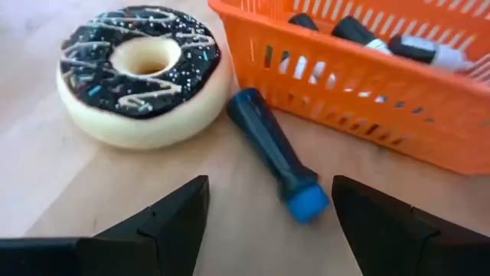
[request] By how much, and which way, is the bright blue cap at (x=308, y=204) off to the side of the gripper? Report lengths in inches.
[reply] Right: 0.6 inches.
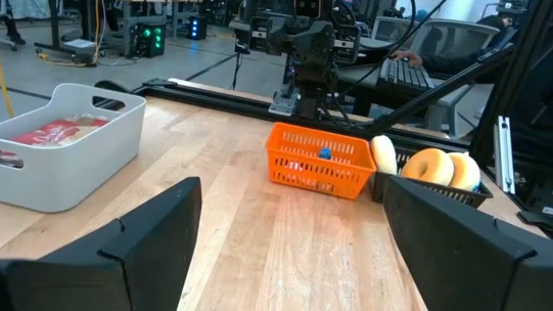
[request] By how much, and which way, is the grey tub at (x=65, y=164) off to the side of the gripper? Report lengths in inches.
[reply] Left: 8.2 inches.
